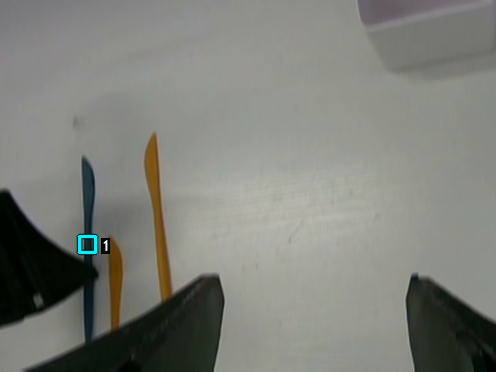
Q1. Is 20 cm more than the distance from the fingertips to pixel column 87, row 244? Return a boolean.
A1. false

